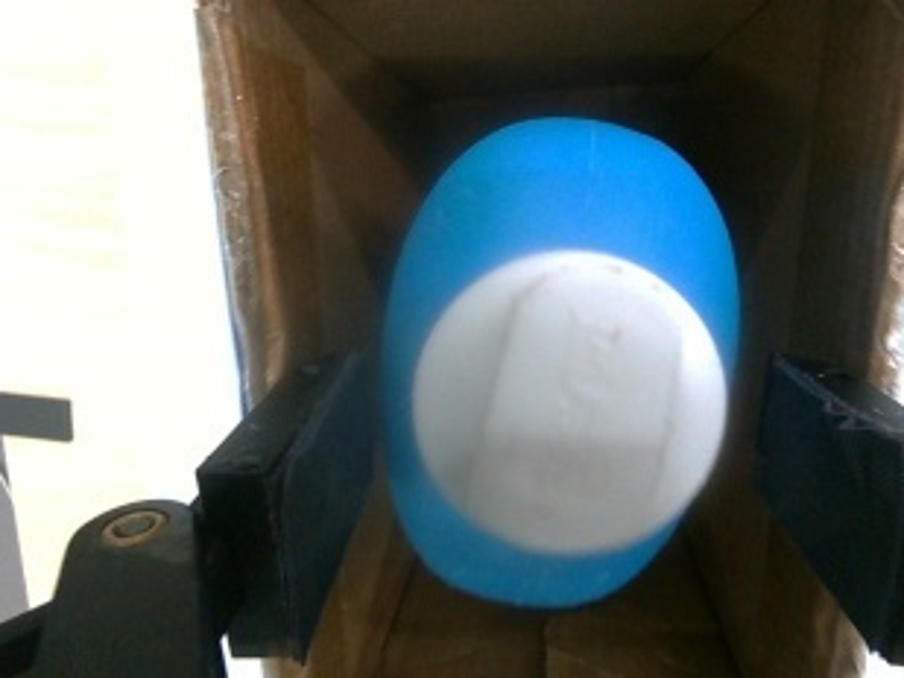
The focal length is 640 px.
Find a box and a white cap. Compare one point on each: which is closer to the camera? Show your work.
Box: at (782, 86), depth ≈ 12.6 cm
White cap: at (571, 393), depth ≈ 7.1 cm
Compare the depths: 7.1 < 12.6
Answer: white cap
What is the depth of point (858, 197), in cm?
9.7
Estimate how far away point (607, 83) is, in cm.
21.7
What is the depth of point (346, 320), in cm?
12.5
